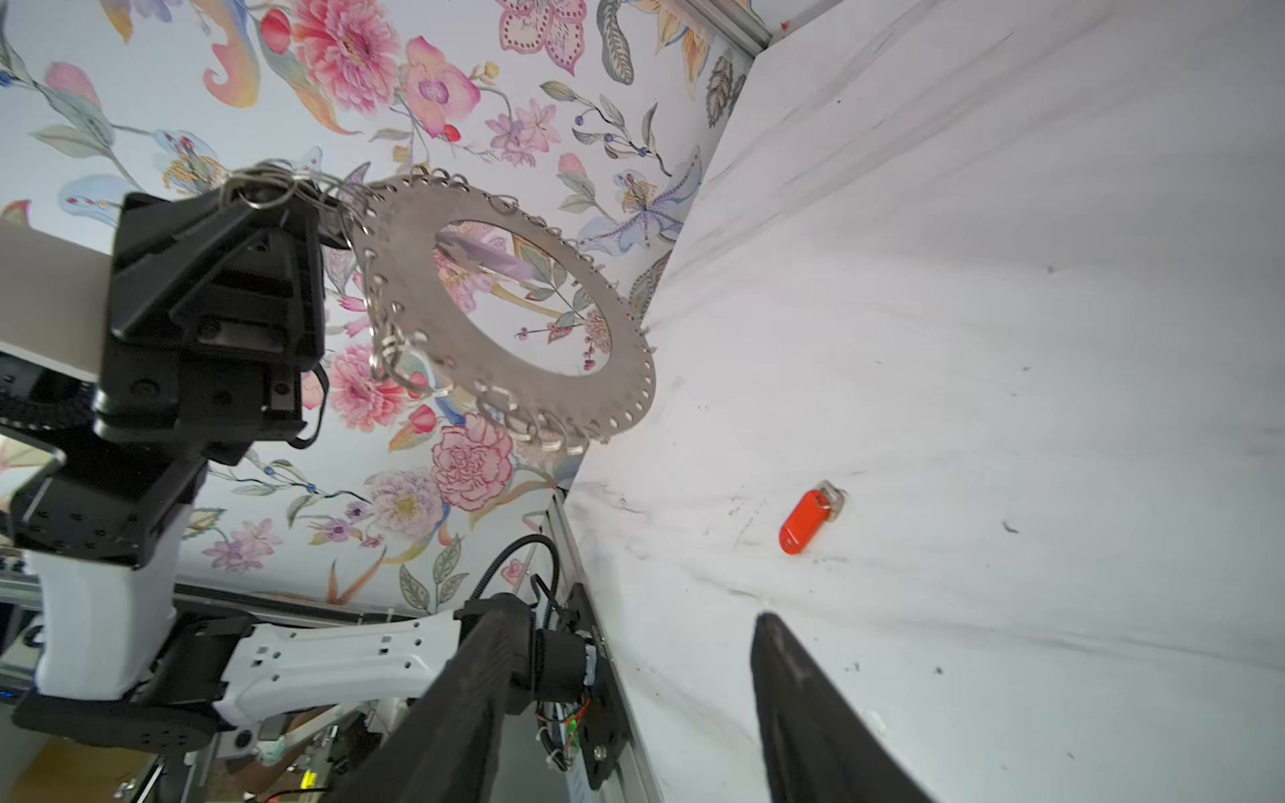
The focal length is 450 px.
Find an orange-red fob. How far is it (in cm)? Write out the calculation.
Position in the image: (818, 506)
Edge pixels: (780, 545), (836, 489)
Span in pixels = √((836 - 780)² + (545 - 489)²) = 79 px
Actual span ≈ 5.6 cm
Depth = focal length × actual span / span in pixels = 450 × 5.6 / 79 = 31.9 cm
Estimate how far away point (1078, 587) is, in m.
0.190
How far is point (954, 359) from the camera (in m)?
0.265
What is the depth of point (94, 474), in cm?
22.4
